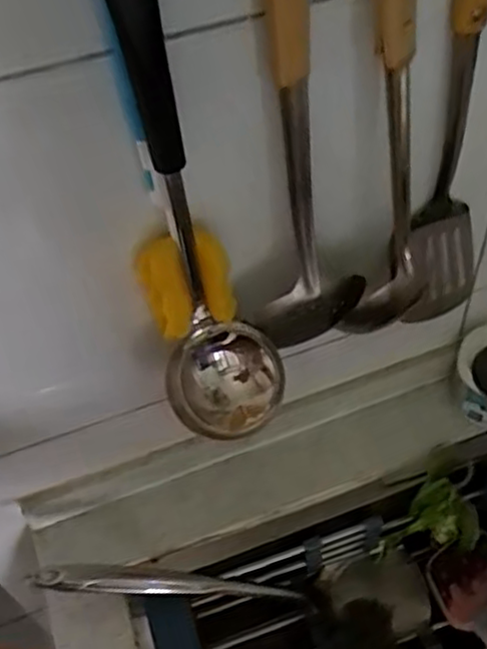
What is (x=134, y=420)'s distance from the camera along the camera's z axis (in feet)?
2.024

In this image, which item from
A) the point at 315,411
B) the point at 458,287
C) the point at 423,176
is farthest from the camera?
the point at 315,411

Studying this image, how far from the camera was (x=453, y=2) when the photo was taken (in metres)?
0.429

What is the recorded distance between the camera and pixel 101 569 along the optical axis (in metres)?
0.583

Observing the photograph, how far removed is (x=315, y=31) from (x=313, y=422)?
1.245ft

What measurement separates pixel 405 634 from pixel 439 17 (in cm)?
51.8

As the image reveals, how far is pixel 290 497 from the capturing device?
652mm

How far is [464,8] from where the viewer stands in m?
0.429

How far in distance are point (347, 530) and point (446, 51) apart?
1.344ft

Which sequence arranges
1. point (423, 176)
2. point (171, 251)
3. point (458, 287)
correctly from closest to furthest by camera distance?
1. point (171, 251)
2. point (423, 176)
3. point (458, 287)

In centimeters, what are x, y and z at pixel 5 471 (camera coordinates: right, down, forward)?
(-20.3, 12.6, 60.1)

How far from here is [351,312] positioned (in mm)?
523

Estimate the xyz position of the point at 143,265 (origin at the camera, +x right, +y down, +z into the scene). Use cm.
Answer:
(-6.6, -3.8, 47.9)

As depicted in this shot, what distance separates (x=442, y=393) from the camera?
2.357 ft

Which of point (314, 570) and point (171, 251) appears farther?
point (314, 570)

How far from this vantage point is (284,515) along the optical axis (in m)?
0.643

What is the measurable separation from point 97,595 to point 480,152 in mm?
471

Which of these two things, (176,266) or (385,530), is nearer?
(176,266)

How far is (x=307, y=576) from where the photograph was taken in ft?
2.206

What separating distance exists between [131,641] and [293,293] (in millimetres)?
330

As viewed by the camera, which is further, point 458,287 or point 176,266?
point 458,287

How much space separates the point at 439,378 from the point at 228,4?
45.0 cm

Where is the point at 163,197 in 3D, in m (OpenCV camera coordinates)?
(-0.048, -0.076, 0.441)
